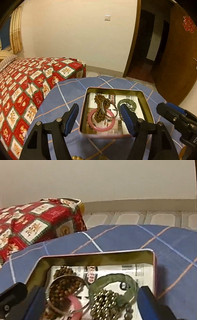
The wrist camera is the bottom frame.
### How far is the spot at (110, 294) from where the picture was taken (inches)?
Roughly 8.8 inches from the viewpoint.

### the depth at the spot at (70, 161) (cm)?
Maybe 139.2 centimeters.

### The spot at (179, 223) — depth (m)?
Somewhere near 1.225 meters.

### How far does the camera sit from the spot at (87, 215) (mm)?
Somewhere near 1722 millimeters.

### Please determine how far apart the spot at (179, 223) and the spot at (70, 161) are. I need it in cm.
About 101.4 centimeters, straight-line.

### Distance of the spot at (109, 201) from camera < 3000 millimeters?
yes

